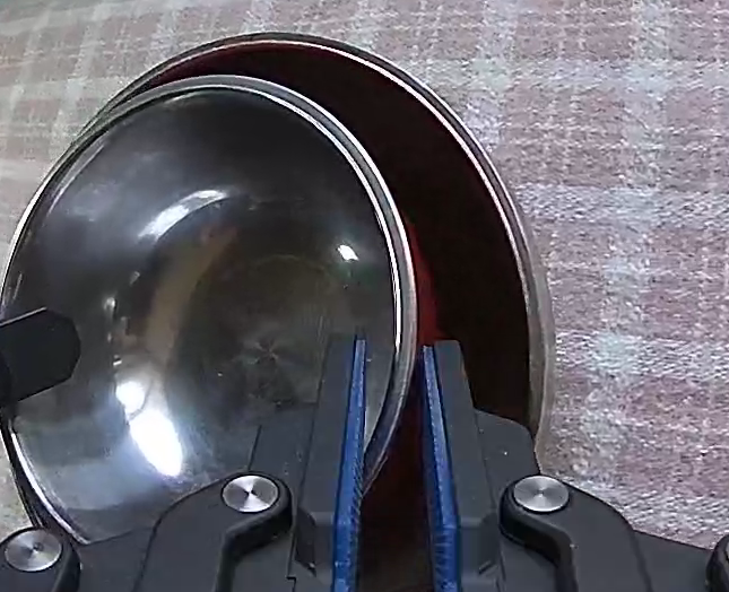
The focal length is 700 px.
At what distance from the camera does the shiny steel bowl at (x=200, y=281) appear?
About 6.9 in from the camera.
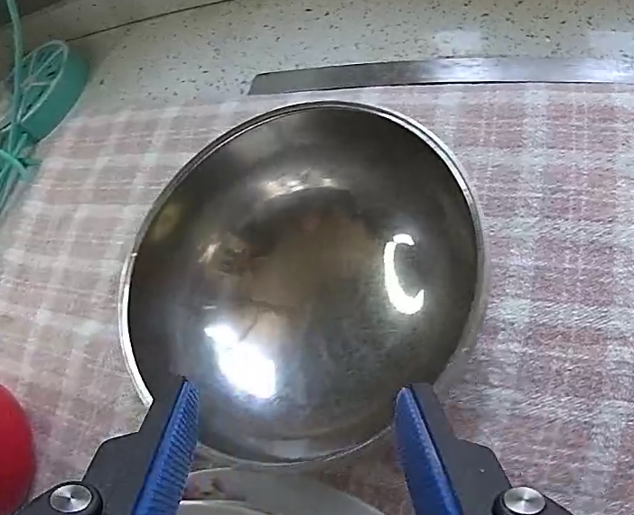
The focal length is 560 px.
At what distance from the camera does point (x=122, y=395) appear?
About 11.2 in from the camera.
